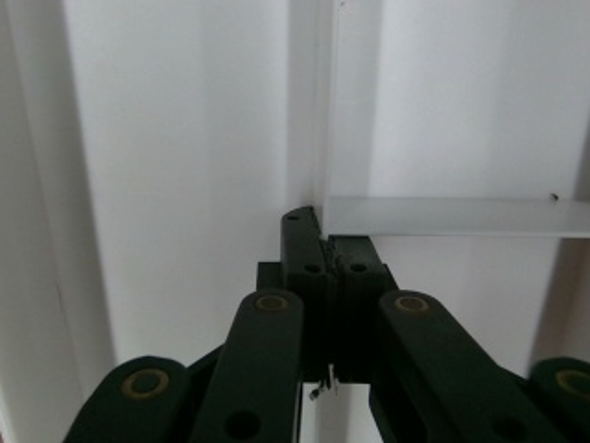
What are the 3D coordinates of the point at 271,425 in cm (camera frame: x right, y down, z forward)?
(-0.3, 2.5, 4.8)

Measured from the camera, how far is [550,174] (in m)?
0.158

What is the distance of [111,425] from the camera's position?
0.159ft

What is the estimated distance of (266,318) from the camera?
2.74 inches

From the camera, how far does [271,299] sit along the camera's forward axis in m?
0.075

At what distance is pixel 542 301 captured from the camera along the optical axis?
17.1 centimetres

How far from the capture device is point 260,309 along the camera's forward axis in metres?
0.072

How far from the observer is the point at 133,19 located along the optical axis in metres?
0.142

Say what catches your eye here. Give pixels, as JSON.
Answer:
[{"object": "thin divider", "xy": [483, 218]}]

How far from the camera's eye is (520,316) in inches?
6.81
